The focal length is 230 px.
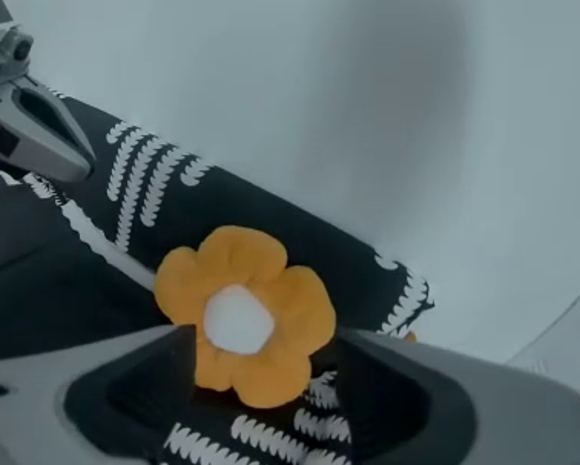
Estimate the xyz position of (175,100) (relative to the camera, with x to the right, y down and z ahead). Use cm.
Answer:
(-23.6, -27.7, 41.0)

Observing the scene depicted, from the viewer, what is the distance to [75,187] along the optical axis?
0.52m

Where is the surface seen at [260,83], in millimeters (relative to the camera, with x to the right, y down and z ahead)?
(-47, -252, 349)

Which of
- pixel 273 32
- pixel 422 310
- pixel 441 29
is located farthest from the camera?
pixel 422 310

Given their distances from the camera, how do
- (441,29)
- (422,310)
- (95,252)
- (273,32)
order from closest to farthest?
(441,29) → (273,32) → (422,310) → (95,252)

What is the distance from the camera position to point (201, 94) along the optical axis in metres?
0.39

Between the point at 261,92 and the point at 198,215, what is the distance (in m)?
0.25

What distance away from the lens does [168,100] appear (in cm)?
41.5

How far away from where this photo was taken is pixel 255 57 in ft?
1.08

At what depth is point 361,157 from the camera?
35.6 cm

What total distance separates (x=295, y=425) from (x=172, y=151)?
0.59m

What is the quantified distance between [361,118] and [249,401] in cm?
48.2

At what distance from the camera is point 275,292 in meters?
0.34

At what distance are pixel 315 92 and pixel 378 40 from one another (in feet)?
0.41

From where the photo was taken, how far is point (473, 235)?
13.62 inches

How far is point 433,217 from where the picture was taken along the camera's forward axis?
14.07 inches

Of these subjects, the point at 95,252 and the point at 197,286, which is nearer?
the point at 197,286

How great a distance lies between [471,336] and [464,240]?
0.802ft

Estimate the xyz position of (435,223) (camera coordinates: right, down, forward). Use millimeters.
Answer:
(241, -13, 360)

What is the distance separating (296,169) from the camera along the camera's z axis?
1.306 feet

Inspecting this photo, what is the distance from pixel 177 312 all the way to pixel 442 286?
1.574 ft

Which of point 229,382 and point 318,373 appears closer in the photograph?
point 229,382
